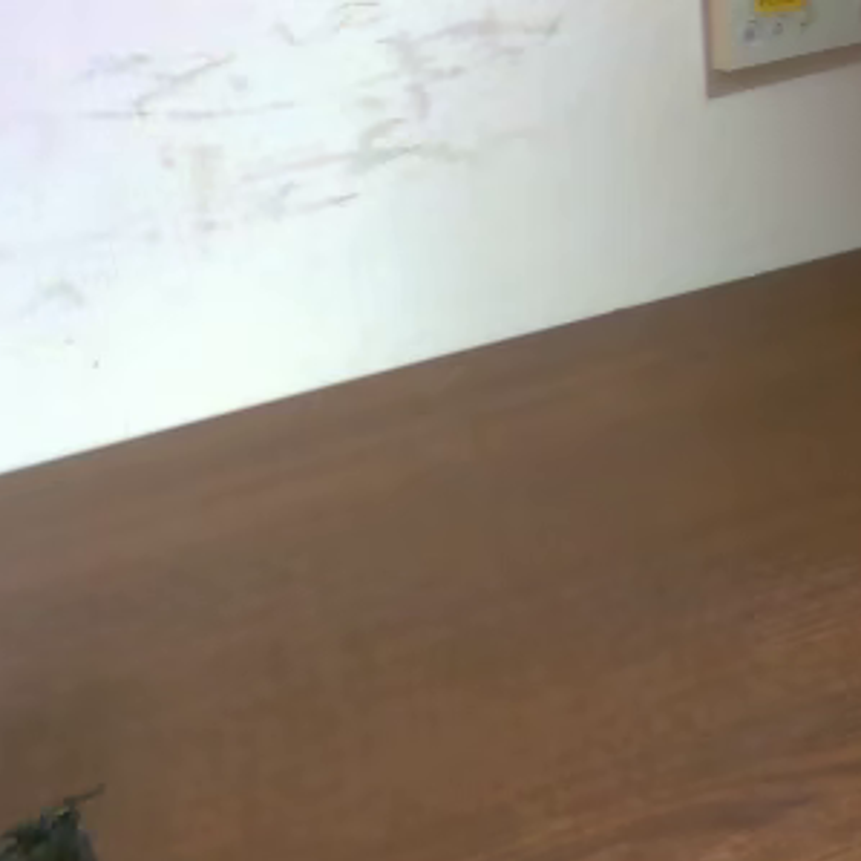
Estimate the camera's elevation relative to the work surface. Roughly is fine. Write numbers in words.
twenty-five centimetres

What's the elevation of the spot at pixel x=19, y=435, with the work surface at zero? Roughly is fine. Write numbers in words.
two centimetres

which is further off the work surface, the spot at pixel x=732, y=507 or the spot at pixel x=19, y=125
the spot at pixel x=19, y=125

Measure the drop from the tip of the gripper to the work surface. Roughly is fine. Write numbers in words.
seventeen centimetres

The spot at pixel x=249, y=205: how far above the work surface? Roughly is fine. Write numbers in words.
twelve centimetres

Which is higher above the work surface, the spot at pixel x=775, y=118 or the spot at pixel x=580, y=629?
the spot at pixel x=775, y=118

